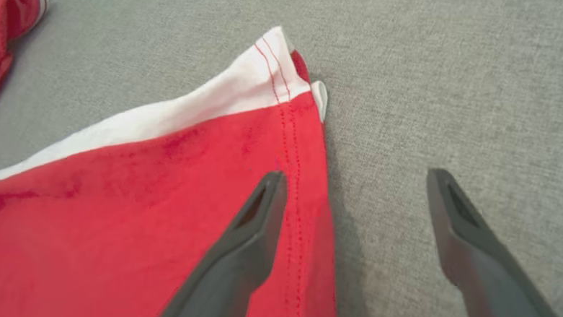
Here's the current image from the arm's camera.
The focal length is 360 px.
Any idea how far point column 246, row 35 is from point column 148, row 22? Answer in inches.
~3.7 in
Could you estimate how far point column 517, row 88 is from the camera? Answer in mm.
117 mm, roughly.
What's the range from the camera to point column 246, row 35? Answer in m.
The depth is 0.201 m.
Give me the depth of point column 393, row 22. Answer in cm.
Around 15.7 cm.
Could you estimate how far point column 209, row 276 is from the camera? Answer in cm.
Estimated at 7.3 cm.
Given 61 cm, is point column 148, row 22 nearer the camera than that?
yes
